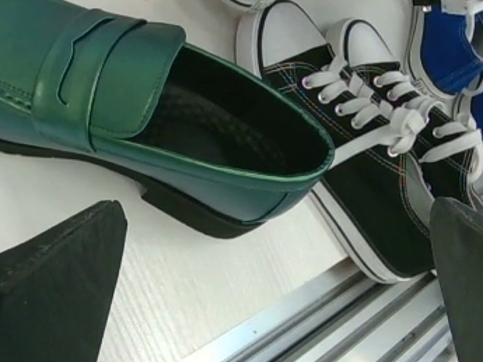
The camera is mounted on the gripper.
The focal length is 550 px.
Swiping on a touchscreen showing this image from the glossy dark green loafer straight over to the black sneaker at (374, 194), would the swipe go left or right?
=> right
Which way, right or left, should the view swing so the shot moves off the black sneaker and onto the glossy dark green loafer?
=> left
